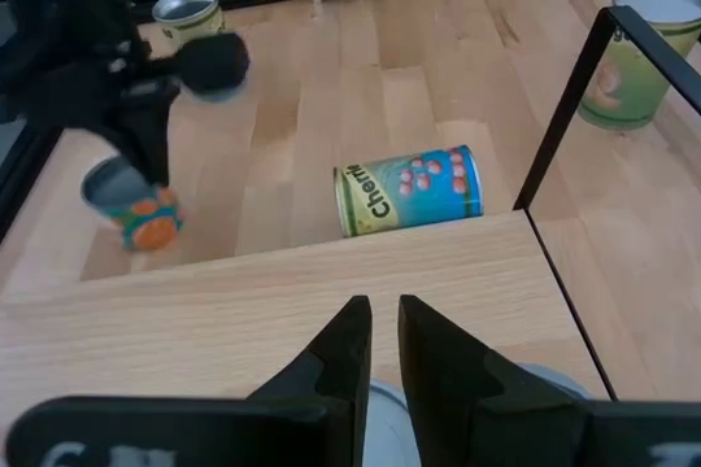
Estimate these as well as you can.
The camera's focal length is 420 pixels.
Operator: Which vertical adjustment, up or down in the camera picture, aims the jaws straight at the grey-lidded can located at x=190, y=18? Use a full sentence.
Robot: From the wrist cam's viewpoint, getting the tool on the grey-lidded can located at x=190, y=18 means going up.
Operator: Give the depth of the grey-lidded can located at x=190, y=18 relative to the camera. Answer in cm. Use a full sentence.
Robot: The grey-lidded can located at x=190, y=18 is at a depth of 41.4 cm.
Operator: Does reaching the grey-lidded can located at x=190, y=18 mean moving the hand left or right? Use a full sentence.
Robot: With respect to the fingers, the grey-lidded can located at x=190, y=18 is located on the left.
